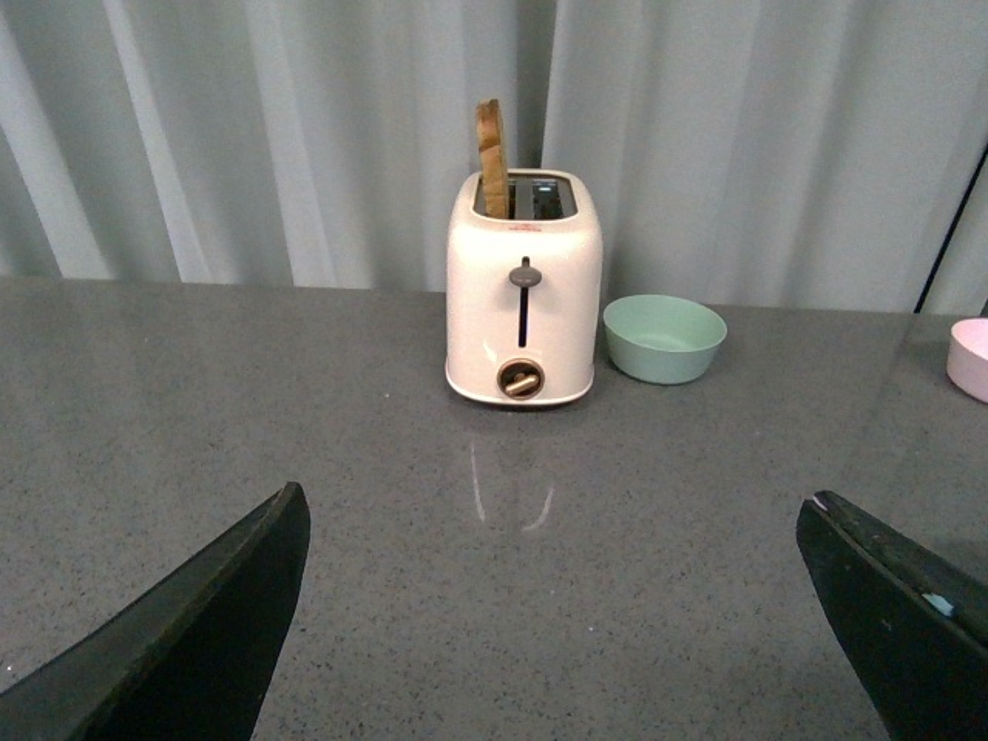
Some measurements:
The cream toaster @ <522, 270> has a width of 0.123 m.
